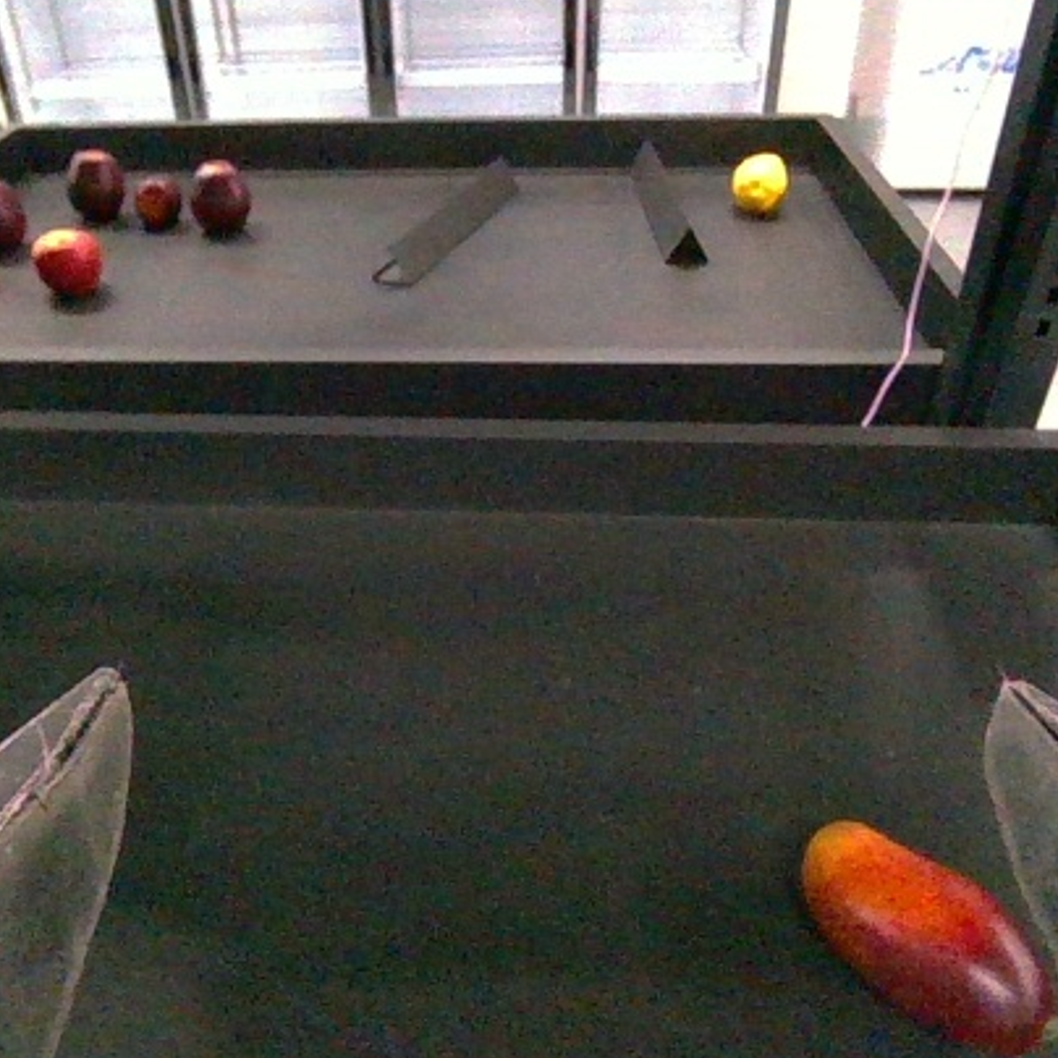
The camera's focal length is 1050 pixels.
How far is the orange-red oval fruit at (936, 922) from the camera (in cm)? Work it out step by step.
Physical size ≈ 6.8 cm
Endpoints: (885, 1000), (967, 878)
Size in the image = √((967 − 885)² + (1000 − 878)²) = 147 px
Depth = focal length × physical size ÷ size in the image = 1050 × 6.8 ÷ 147 = 48.6 cm
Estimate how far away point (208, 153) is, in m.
1.54
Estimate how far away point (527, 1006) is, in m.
0.49
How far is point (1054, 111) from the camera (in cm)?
69.2
